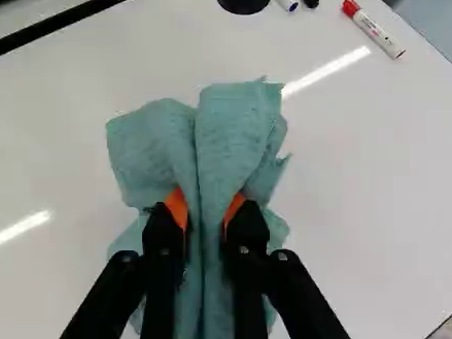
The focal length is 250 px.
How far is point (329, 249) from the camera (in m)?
0.279
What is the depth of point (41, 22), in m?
0.401
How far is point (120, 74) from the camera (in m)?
0.366
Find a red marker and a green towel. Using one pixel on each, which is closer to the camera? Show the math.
Red marker: pixel (352, 9), depth: about 38.3 cm
Green towel: pixel (214, 150), depth: about 13.1 cm
Depths: 13.1 < 38.3
Closer to the camera: green towel
